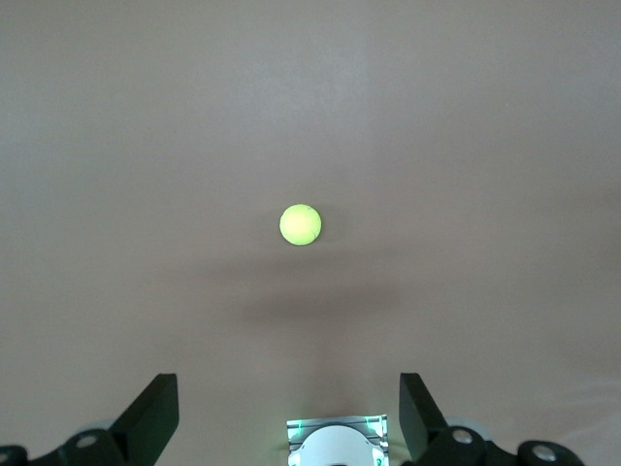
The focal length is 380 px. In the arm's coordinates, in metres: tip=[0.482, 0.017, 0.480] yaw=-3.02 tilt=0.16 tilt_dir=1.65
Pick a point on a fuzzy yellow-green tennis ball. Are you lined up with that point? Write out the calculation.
Fuzzy yellow-green tennis ball: pixel (301, 220)
Where the gripper would land: (308, 207)
Error right in the picture ≈ -0.011 m
Error up in the picture ≈ -0.019 m
Picture right, in the arm's axes = (cos(yaw), sin(yaw)) = (cos(-3.02), sin(-3.02)) = (-0.993, -0.121)
Picture up, in the arm's axes = (-sin(yaw), cos(yaw)) = (0.121, -0.993)
Move = error right · picture right + error up · picture up = -0.011 · (-0.993, -0.121) + (-0.019) · (0.121, -0.993) = (0.009, 0.020) m
Target = tip + move = (0.482, 0.017) + (0.009, 0.020) = (0.491, 0.037) m
Length of the move = √(0.009² + 0.020²) = 0.022 m
Lined up (within 0.02 m)? 0.022 ≥ 0.02, so no
